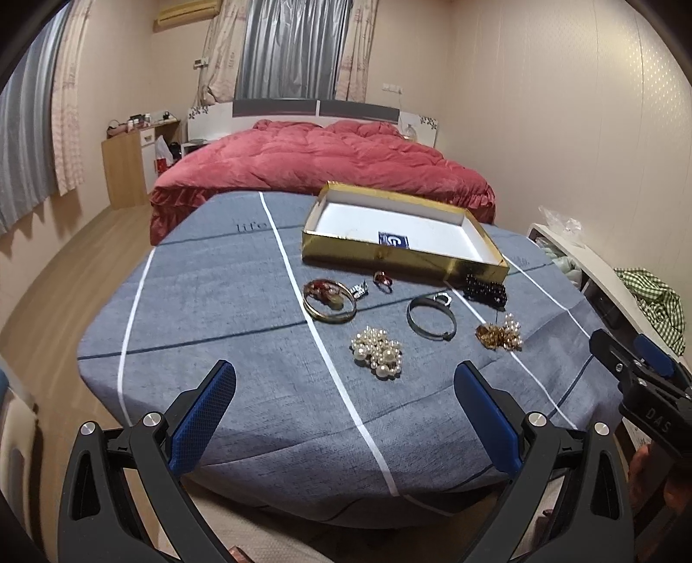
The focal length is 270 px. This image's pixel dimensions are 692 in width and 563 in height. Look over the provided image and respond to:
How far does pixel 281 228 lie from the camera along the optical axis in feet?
1.457

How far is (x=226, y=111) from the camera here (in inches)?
89.04

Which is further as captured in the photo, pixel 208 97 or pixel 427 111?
pixel 427 111

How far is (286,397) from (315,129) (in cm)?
252.8

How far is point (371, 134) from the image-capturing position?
87.56 inches

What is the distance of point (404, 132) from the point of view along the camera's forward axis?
8.929 feet

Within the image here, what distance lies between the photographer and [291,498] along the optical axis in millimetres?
161

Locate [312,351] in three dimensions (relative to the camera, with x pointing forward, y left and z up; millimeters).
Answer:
(255, 32, -59)

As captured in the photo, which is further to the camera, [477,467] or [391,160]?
[391,160]

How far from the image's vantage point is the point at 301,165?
1.093m

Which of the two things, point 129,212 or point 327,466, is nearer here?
point 327,466

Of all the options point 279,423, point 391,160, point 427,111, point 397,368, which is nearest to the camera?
point 279,423

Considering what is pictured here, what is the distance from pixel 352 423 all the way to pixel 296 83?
10.611ft

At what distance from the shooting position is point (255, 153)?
3.859 ft

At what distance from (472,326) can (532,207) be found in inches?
74.99

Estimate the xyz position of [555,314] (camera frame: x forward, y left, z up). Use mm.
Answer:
(340, -352, -40)

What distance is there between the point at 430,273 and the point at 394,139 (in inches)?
77.41

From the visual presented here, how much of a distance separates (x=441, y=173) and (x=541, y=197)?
95.4 centimetres

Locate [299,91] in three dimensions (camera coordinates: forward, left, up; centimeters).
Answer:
(234.9, 50.8, 222.7)

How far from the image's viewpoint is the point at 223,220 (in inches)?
17.50

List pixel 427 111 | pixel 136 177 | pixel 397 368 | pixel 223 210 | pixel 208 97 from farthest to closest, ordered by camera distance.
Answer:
pixel 427 111 → pixel 208 97 → pixel 136 177 → pixel 223 210 → pixel 397 368

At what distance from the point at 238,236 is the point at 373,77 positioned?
10.150ft

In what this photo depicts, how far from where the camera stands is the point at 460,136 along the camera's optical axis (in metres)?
2.301
